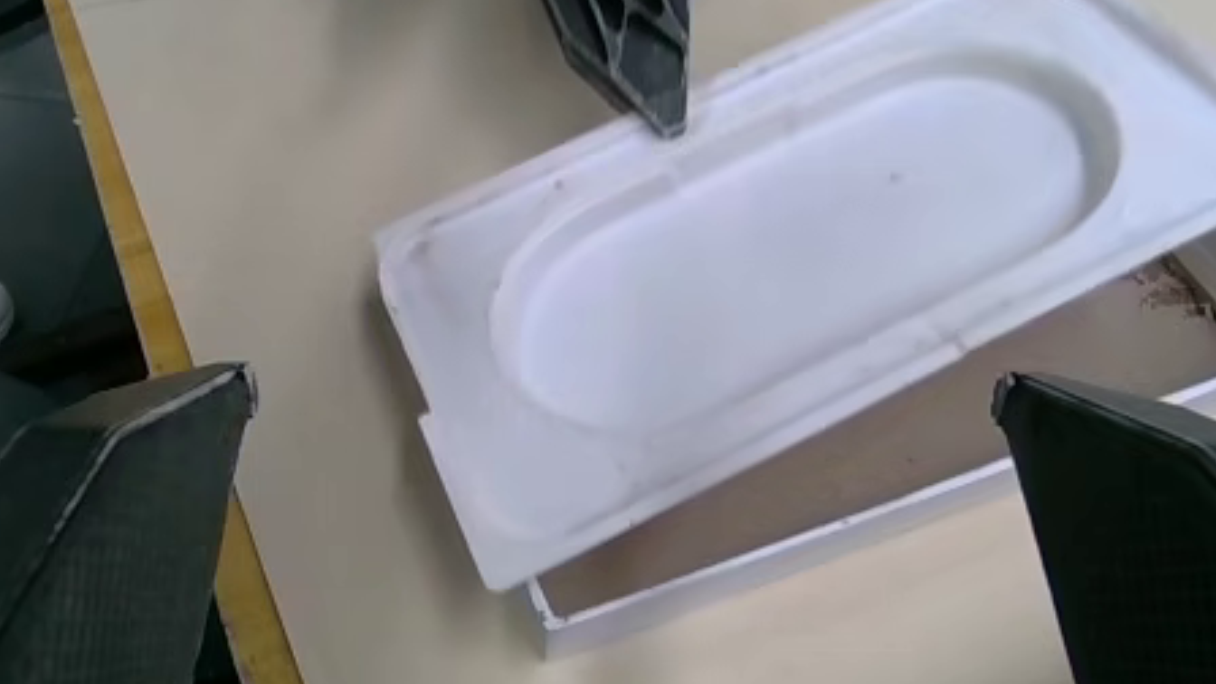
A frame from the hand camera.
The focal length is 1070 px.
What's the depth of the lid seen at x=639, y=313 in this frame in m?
approx. 0.222 meters
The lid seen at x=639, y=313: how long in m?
approx. 0.185 meters
